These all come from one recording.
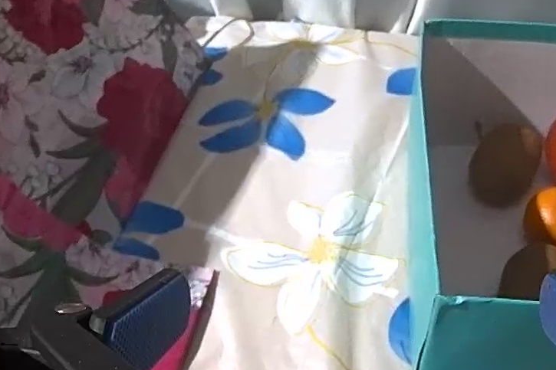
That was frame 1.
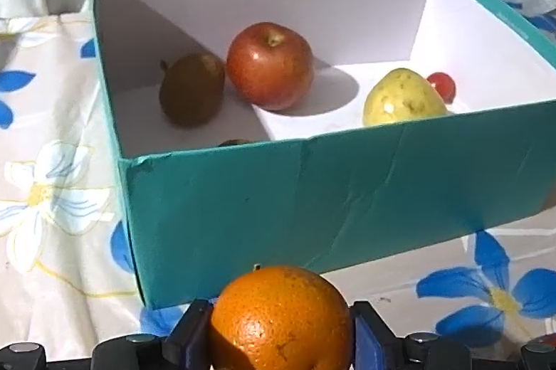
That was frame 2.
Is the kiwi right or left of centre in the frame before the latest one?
Right

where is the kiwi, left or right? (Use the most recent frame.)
Left

